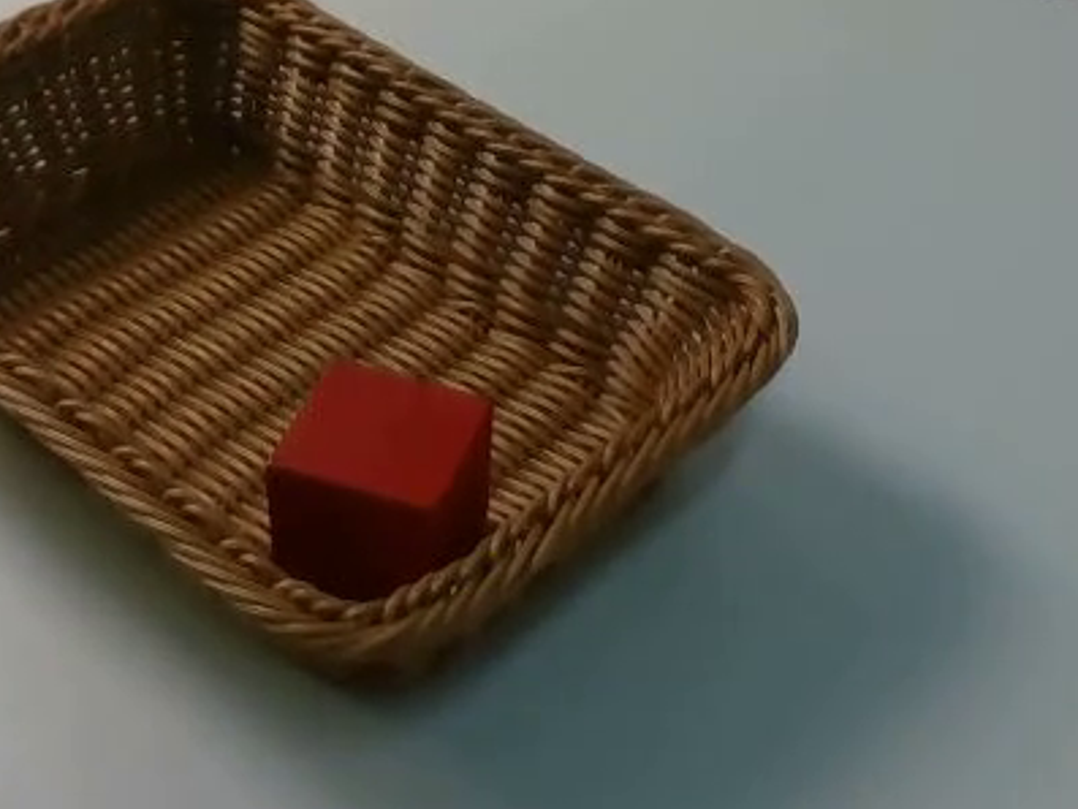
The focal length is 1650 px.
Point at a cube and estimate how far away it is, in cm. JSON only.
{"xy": [376, 476], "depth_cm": 43.1}
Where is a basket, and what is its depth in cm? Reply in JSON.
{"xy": [481, 128], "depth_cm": 54.7}
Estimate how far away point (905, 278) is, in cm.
60.0
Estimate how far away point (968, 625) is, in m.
0.490
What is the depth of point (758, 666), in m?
0.478
